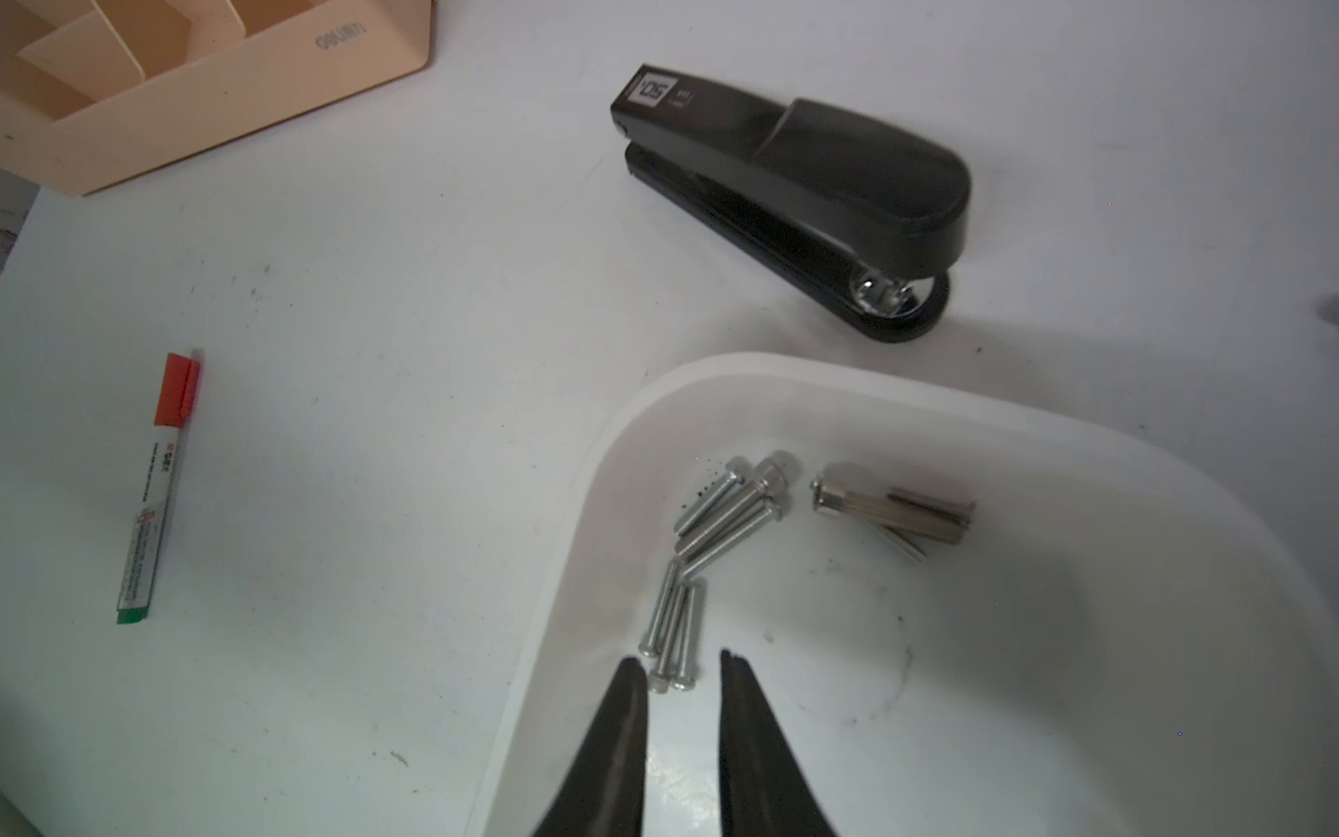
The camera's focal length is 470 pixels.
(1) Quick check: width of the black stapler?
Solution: about 5.9 cm
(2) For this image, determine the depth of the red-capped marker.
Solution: about 27.7 cm
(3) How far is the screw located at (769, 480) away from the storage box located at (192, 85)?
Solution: about 38.8 cm
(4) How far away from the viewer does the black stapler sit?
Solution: about 13.5 cm
